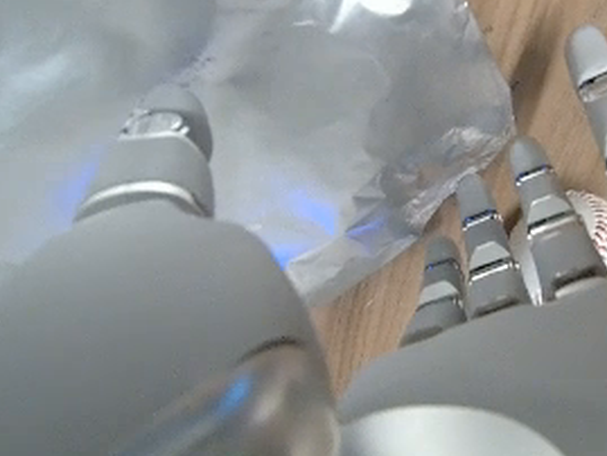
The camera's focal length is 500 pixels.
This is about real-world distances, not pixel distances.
The distance from the spot at <34, 186> to the spot at <438, 25> is thirteen centimetres.
Going straight from the spot at <511, 44> to the spot at <425, 129> covers five centimetres.
The spot at <581, 138> and the spot at <170, 1> are eighteen centimetres apart.
Comparing the spot at <511, 44> with the spot at <581, 138>, the object at greater depth is the spot at <581, 138>.
